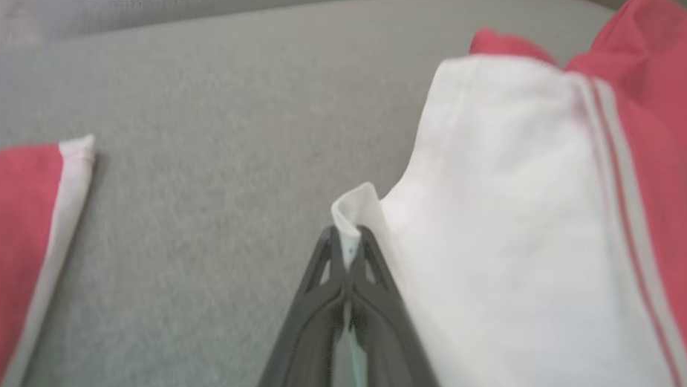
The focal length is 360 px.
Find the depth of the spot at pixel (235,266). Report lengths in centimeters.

12.5

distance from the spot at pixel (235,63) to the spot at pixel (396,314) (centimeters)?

19.7

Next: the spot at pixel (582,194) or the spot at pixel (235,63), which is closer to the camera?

spot at pixel (582,194)

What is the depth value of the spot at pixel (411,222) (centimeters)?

12.6

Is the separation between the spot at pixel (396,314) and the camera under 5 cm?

Nope.

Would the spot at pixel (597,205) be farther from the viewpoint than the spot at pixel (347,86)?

Nope.

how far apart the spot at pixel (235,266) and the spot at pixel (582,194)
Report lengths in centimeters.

11.5

